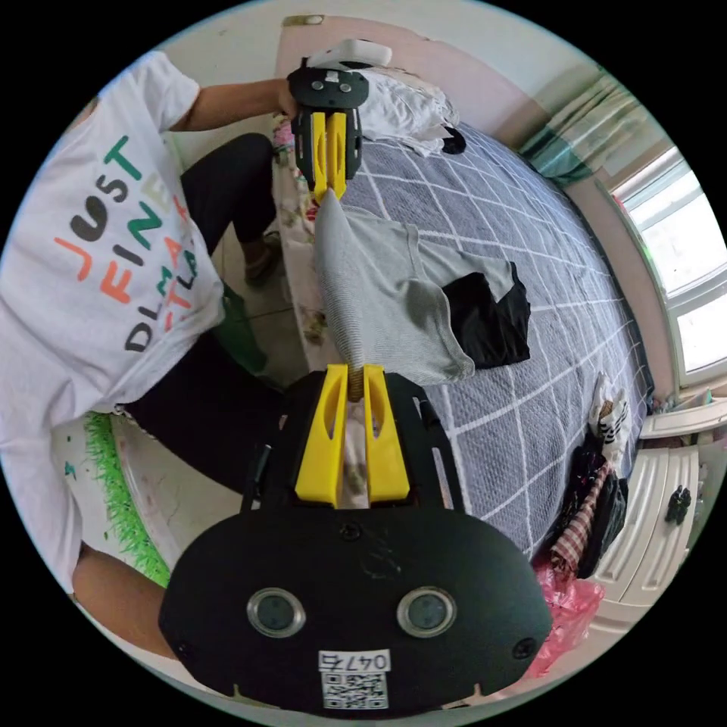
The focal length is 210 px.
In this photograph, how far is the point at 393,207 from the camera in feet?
1.189

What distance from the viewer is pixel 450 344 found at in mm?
312

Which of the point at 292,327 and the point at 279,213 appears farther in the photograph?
the point at 292,327

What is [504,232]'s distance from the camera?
46.1 centimetres

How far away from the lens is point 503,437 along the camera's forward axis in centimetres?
33.7

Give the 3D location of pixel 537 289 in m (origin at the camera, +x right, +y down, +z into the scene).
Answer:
(0.480, -0.216, 0.452)

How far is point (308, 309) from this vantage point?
313 millimetres

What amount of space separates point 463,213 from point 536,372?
429mm

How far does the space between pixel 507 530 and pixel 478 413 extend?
274mm

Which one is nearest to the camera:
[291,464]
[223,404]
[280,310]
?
[291,464]

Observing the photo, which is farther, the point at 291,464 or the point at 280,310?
the point at 280,310

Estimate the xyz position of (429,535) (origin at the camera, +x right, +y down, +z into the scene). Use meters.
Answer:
(0.016, 0.043, 0.043)

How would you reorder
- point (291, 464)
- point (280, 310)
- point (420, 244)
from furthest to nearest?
1. point (280, 310)
2. point (420, 244)
3. point (291, 464)

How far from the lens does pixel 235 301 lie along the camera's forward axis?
0.688 meters

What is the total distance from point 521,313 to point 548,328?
0.139 meters

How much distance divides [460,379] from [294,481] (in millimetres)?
318

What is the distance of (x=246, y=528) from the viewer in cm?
4.2

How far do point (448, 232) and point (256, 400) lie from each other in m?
0.513

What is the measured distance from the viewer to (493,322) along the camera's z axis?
1.148 feet

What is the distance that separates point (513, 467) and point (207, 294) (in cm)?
66.0

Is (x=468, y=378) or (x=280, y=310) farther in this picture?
(x=280, y=310)

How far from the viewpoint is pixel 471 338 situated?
33.9 centimetres

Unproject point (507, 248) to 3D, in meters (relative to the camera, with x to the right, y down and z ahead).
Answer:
(0.387, -0.325, 0.447)
